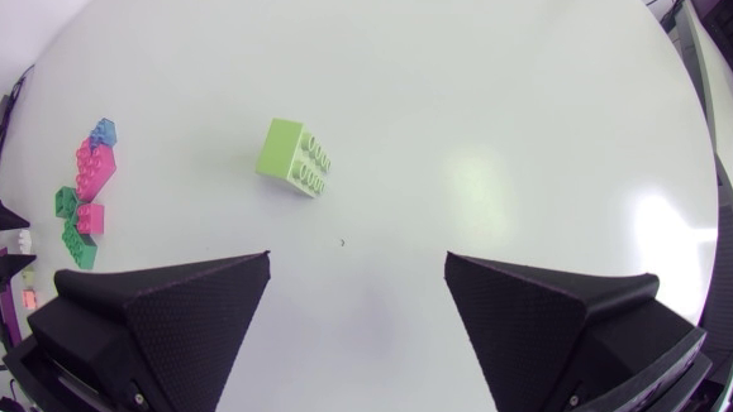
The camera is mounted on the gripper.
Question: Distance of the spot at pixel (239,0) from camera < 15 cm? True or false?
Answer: False

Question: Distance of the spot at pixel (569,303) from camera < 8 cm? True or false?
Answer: True

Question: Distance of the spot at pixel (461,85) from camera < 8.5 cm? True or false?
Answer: False

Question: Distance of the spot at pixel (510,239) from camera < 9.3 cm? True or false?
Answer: False

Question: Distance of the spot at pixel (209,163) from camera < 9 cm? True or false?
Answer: False

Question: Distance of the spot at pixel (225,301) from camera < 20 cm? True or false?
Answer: True

